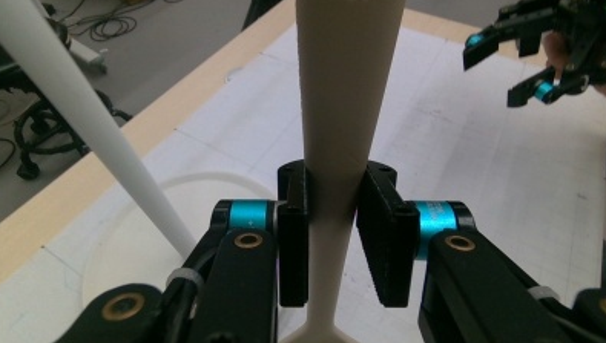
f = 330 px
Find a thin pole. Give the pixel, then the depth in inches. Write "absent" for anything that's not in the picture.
(83, 111), 6 inches
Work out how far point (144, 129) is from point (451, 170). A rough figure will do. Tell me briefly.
Just about 16 inches.
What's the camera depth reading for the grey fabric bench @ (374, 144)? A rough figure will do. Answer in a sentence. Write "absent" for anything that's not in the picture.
absent
